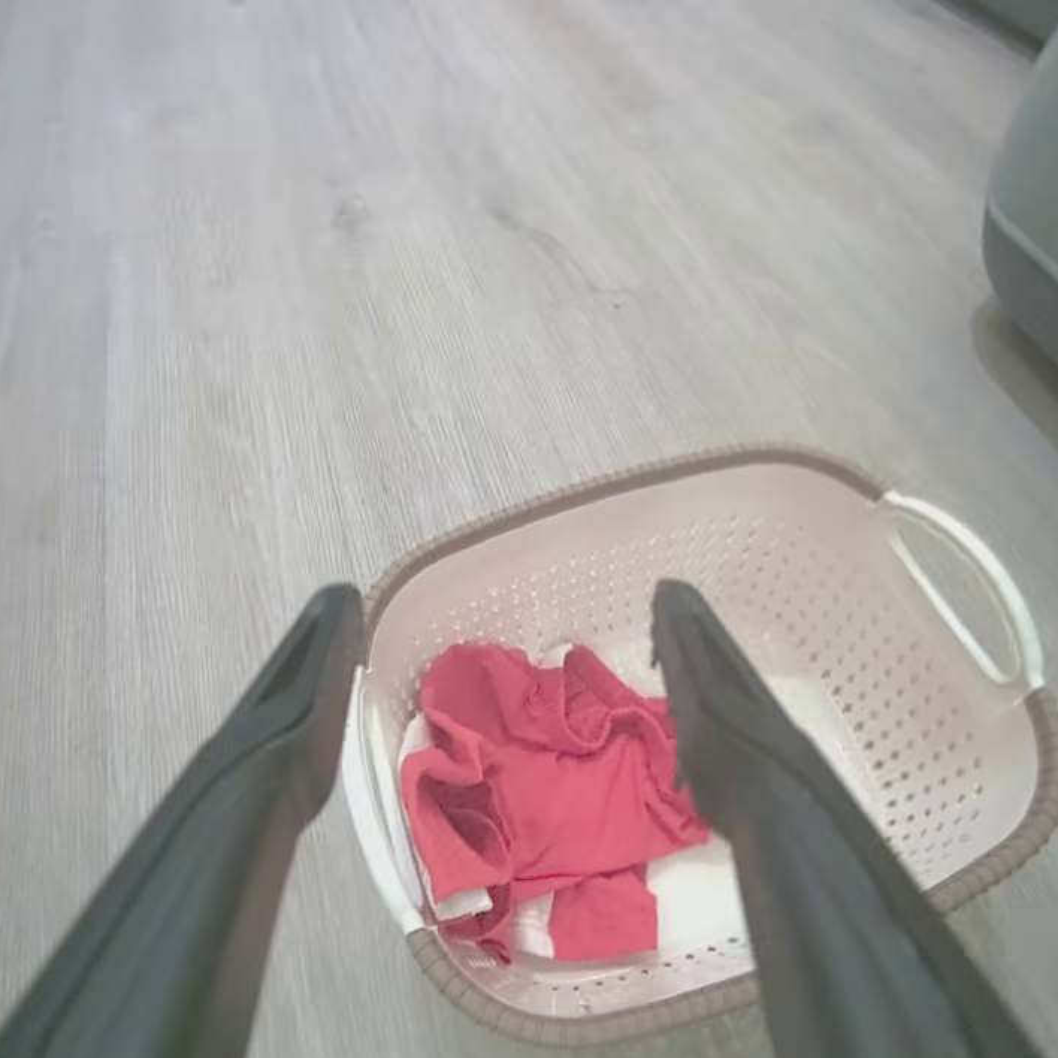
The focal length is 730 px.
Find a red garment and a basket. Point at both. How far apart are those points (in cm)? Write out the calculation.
Red garment: at (543, 801), depth ≈ 42.9 cm
Basket: at (762, 525), depth ≈ 43.9 cm
Offset across the image ≈ 21.0 cm
Depth offset = 43.9 − 42.9 = 1.0 cm
Total distance = √(offset across the image² + depth offset²) = √(21.0² + 1.0²) = 21.0 cm
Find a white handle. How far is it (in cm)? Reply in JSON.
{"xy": [1021, 677], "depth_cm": 31.9}
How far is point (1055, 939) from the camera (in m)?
0.40
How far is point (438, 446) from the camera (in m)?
0.63
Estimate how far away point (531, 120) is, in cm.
93.9
